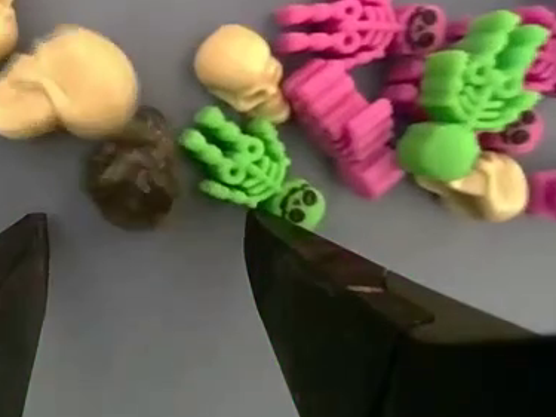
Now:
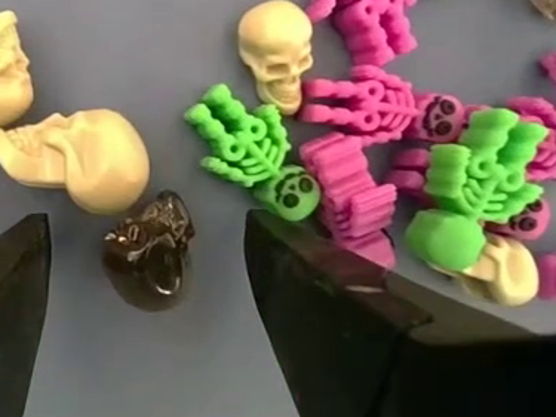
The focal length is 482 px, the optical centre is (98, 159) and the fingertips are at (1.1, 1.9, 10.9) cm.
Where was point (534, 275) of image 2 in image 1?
[523, 189]
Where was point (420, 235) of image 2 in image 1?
[413, 146]
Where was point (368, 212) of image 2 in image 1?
[366, 134]
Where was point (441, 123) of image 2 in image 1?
[424, 35]
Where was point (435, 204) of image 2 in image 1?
[427, 116]
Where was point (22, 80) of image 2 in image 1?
[7, 16]
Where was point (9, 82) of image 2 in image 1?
out of view
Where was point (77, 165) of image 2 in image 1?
[61, 96]
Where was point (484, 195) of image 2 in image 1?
[479, 102]
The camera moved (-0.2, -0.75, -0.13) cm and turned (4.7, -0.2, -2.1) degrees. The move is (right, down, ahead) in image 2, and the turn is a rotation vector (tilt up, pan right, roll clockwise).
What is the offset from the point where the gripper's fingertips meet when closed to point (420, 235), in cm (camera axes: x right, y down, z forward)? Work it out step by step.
In image 1: (413, 146)
Lens distortion: small
With the camera's turn undone = (413, 146) rotated by (-4.7, 0.2, 2.1) degrees = (416, 197)
Disparity in y = 197 - 235 = -38 px
Pixels from centre = 197 - 159 = 38 px
Depth = (focal length * move down - pixels from centre * move ahead) / disparity = (482 * (-0.75) - 38 * (-0.13)) / (-38) = (-361.5 - (-4.94)) / (-38) = -356.56 / (-38) = 9.4 cm
Right of the camera = (x - centre x) * depth / focal length = (420 - 98) * 9.4 / 482 = 6.3 cm
Down from the camera = (y - centre y) * depth / focal length = (235 - 159) * 9.4 / 482 = 1.5 cm
Offset = (right, down, depth) - fingertips = (6.3, 1.5, 9.4) - (1.1, 1.9, 10.9) = (5.2, -0.4, -1.5) cm
Between the fingers? no
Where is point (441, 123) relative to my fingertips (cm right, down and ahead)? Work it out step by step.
In image 1: (424, 35)
Lens distortion: small
With the camera's turn undone = (424, 35) rotated by (-4.7, 0.2, 2.1) degrees = (425, 88)
Disparity in y = 88 - 123 = -35 px
Pixels from centre = 88 - 159 = -71 px
Depth = (focal length * move down - pixels from centre * move ahead) / disparity = (482 * (-0.75) - (-71) * (-0.13)) / (-35) = (-361.5 - 9.23) / (-35) = -370.73 / (-35) = 10.6 cm
Right of the camera = (x - centre x) * depth / focal length = (441 - 98) * 10.6 / 482 = 7.5 cm
Down from the camera = (y - centre y) * depth / focal length = (123 - 159) * 10.6 / 482 = -0.8 cm
Offset = (right, down, depth) - fingertips = (7.5, -0.8, 10.6) - (1.1, 1.9, 10.9) = (6.4, -2.7, -0.3) cm
Between the fingers? no
